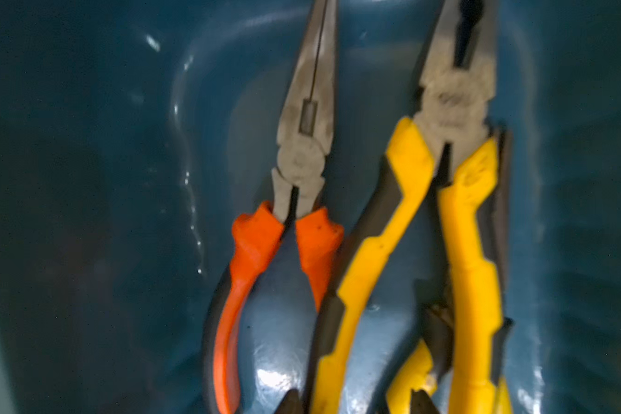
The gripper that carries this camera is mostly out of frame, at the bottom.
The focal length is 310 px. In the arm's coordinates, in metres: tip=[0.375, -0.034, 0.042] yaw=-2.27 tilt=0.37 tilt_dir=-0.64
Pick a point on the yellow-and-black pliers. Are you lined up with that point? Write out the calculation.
Yellow-and-black pliers: at (447, 138)
Where the gripper would land: (354, 351)
Offset right in the image ≈ 0.028 m
Offset up in the image ≈ 0.076 m
Image right, in the arm's axes = (cos(yaw), sin(yaw)) = (cos(-2.27), sin(-2.27)) = (-0.644, -0.765)
Image up, in the arm's axes = (-sin(yaw), cos(yaw)) = (0.765, -0.644)
Move = offset right × image right + offset up × image up = 0.028 × (-0.644, -0.765) + 0.076 × (0.765, -0.644) = (0.040, -0.070) m
New position = tip + move = (0.375, -0.034) + (0.040, -0.070) = (0.415, -0.104) m
Length of the move = √(0.040² + (-0.070)²) = 0.081 m
Lined up (within 0.02 m)? 0.081 ≥ 0.02, so no
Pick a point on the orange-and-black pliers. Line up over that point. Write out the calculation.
Orange-and-black pliers: at (305, 134)
Where the gripper would land: (354, 351)
Offset right in the image ≈ -0.016 m
Offset up in the image ≈ 0.078 m
Image right, in the arm's axes = (cos(yaw), sin(yaw)) = (cos(-2.27), sin(-2.27)) = (-0.644, -0.765)
Image up, in the arm's axes = (-sin(yaw), cos(yaw)) = (0.765, -0.644)
Move = offset right × image right + offset up × image up = -0.016 × (-0.644, -0.765) + 0.078 × (0.765, -0.644) = (0.070, -0.038) m
New position = tip + move = (0.375, -0.034) + (0.070, -0.038) = (0.445, -0.072) m
Length of the move = √(0.070² + (-0.038)²) = 0.080 m
Already lined up (within 0.02 m)? 0.080 ≥ 0.02, so no
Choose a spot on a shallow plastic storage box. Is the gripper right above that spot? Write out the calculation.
Shallow plastic storage box: at (104, 76)
Where the gripper would land: (354, 351)
Offset right in the image ≈ -0.070 m
Offset up in the image ≈ 0.091 m
Image right, in the arm's axes = (cos(yaw), sin(yaw)) = (cos(-2.27), sin(-2.27)) = (-0.644, -0.765)
Image up, in the arm's axes = (-sin(yaw), cos(yaw)) = (0.765, -0.644)
Move = offset right × image right + offset up × image up = -0.070 × (-0.644, -0.765) + 0.091 × (0.765, -0.644) = (0.115, -0.005) m
New position = tip + move = (0.375, -0.034) + (0.115, -0.005) = (0.490, -0.039) m
Length of the move = √(0.115² + (-0.005)²) = 0.115 m
Lined up (within 0.02 m)? 0.115 ≥ 0.02, so no
